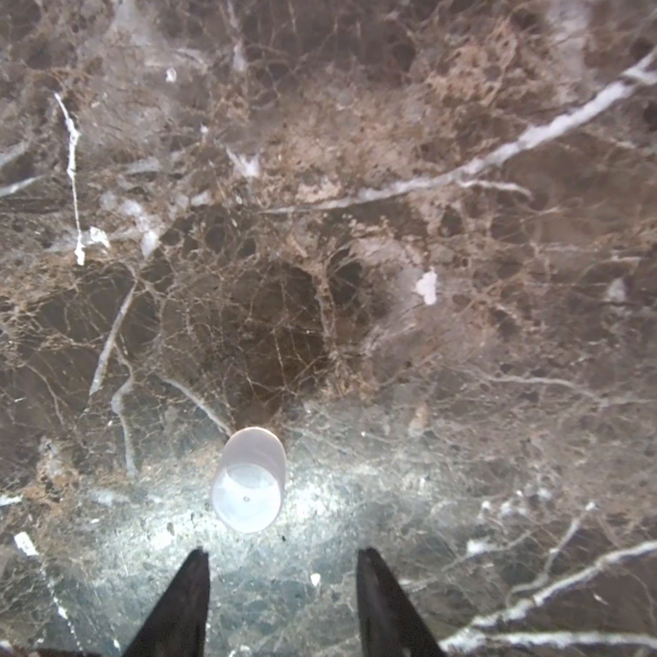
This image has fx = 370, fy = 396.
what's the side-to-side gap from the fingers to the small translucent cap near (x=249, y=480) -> 0.009 m left.
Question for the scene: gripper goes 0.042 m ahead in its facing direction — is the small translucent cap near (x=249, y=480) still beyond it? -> No.
